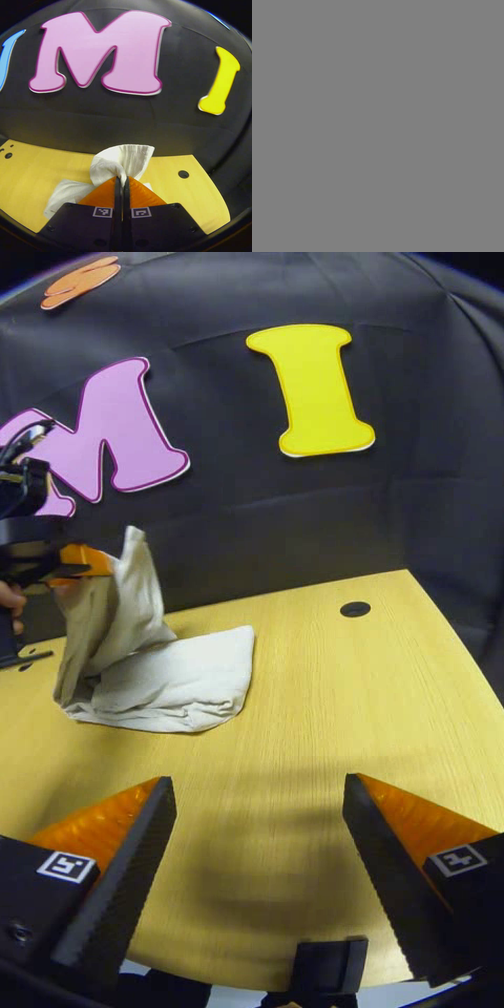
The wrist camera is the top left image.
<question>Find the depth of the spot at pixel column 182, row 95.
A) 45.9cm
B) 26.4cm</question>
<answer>B</answer>
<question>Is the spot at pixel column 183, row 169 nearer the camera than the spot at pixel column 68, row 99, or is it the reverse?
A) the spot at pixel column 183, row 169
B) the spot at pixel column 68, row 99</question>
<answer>B</answer>
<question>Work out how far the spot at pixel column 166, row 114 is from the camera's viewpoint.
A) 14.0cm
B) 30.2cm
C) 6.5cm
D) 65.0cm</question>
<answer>B</answer>
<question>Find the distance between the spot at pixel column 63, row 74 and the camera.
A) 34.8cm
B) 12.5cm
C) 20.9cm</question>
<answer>C</answer>
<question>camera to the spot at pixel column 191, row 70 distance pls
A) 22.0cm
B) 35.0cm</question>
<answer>A</answer>
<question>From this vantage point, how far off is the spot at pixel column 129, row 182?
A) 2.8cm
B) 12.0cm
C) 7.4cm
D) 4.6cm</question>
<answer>B</answer>
